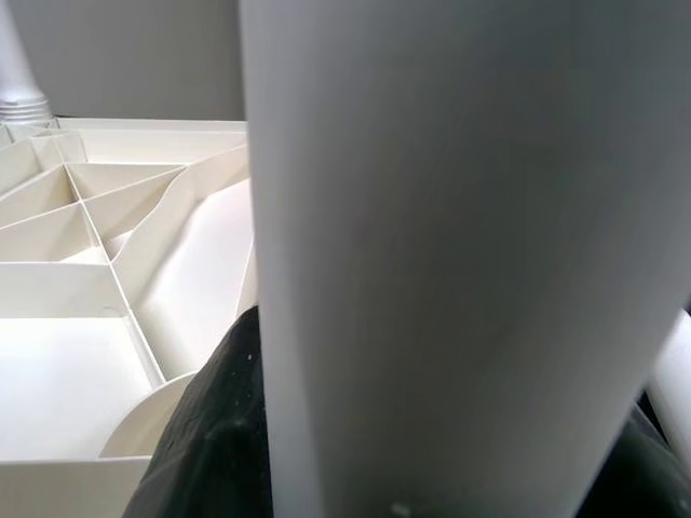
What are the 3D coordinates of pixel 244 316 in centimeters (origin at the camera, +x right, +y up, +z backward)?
(-1.8, -1.1, -7.7)

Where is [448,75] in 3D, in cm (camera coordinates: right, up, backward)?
(1.0, 1.8, -4.3)

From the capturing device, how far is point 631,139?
0.045 m

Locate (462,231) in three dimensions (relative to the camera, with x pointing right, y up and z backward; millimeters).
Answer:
(13, 3, -48)

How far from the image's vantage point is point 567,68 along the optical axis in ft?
0.138

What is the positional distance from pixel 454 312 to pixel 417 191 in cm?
1.5

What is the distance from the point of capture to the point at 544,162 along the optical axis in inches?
1.76

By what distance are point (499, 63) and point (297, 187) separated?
0.026 metres

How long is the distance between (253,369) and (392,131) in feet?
0.134

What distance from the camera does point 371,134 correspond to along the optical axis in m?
0.046

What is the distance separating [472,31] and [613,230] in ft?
0.088

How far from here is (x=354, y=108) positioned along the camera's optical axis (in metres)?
0.046

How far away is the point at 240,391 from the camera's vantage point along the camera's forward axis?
0.203 feet

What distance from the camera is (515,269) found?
4.9 centimetres

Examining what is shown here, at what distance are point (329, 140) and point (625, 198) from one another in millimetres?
33

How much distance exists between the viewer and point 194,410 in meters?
0.060

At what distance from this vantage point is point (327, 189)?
5.0 centimetres

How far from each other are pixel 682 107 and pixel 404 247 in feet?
0.103
